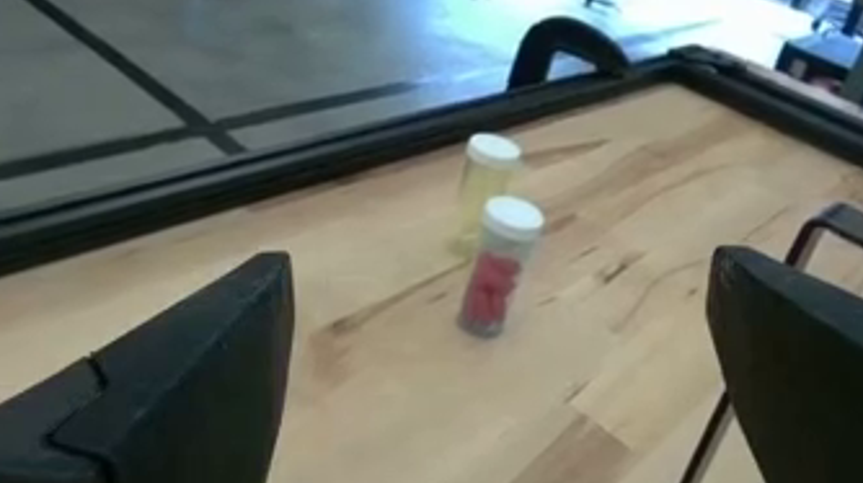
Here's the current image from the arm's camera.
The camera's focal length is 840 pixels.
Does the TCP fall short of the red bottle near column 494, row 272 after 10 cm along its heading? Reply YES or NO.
YES
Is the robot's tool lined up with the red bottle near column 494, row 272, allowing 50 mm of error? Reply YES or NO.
NO
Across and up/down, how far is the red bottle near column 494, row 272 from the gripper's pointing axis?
right by 2.1 cm, down by 12.9 cm
